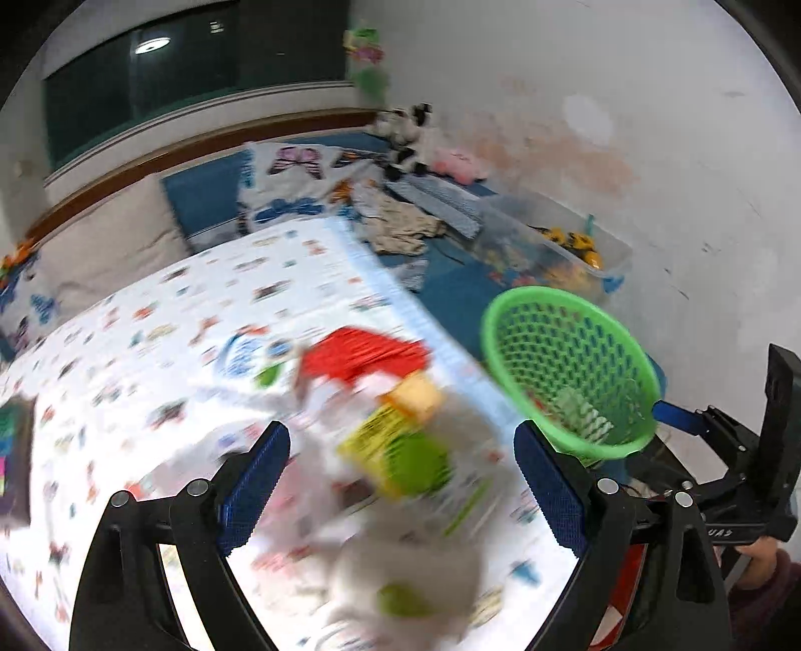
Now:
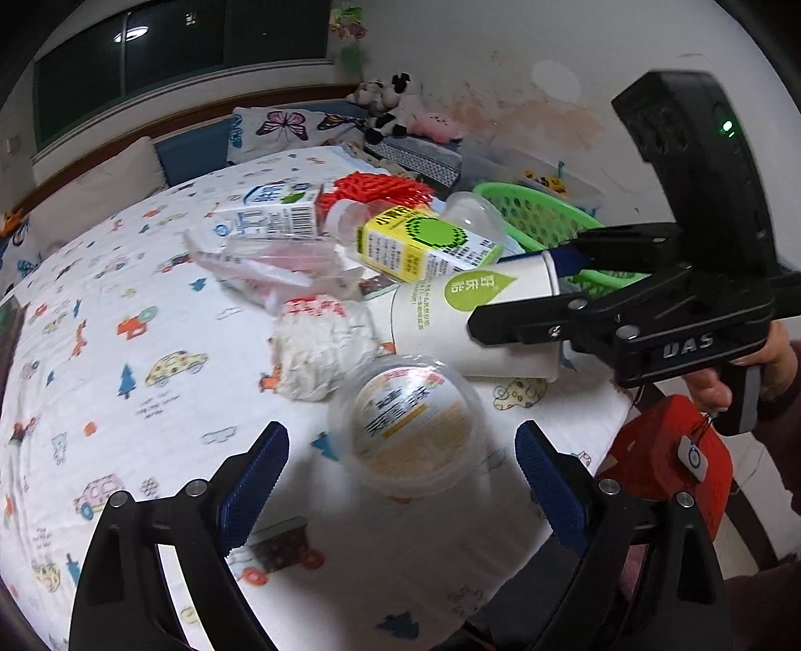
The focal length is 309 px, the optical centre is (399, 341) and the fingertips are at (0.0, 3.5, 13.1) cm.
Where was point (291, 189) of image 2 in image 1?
[270, 351]
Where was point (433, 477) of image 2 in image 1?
out of view
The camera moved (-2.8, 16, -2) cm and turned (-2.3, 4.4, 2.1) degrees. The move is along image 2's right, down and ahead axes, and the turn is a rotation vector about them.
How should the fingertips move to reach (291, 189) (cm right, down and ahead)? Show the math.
In image 1: (270, 351)
Lens distortion: too large to triangulate
Depth by eye ≈ 27.5 cm
Right of the camera ≈ -11.0 cm
Down from the camera ≈ -15.6 cm
From the fingertips = (right, down, depth) - fingertips = (-11.0, -15.6, 27.5) - (0.0, 3.5, 13.1) = (-11.0, -19.1, 14.4) cm
Between the fingers? no
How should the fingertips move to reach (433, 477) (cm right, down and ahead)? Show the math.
In image 1: out of view, so can't triangulate
Depth by eye ≈ 11.9 cm
Right of the camera ≈ 1.4 cm
Down from the camera ≈ 5.7 cm
From the fingertips = (right, down, depth) - fingertips = (1.4, 5.7, 11.9) - (0.0, 3.5, 13.1) = (1.4, 2.2, -1.2) cm
Between the fingers? maybe
